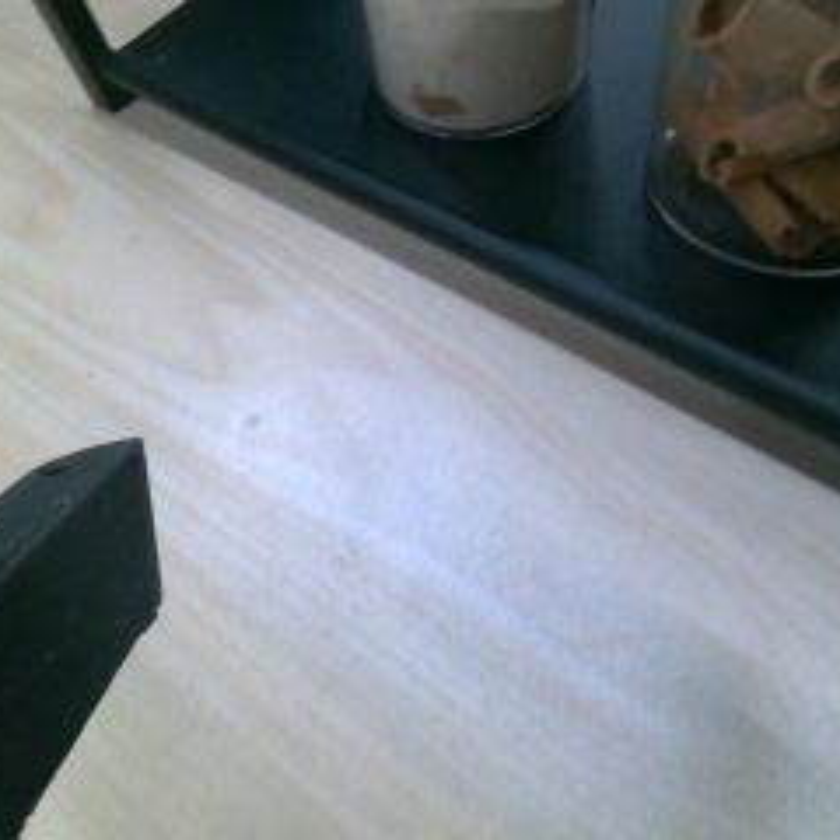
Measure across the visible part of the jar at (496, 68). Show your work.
Physical size ≈ 5.1 cm
Opposite edges: (376, 68), (582, 68)
Apparent size = 582 − 376 = 206 px
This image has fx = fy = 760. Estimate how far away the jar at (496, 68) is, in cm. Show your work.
Depth = focal length × physical size ÷ apparent size = 760 × 5.1 ÷ 206 = 18.8 cm
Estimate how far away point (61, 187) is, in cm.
21.4
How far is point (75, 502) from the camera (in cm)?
7.7
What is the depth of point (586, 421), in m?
0.158
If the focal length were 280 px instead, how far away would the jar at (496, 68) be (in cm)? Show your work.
Depth = focal length × physical size ÷ apparent size = 280 × 5.1 ÷ 206 = 6.9 cm
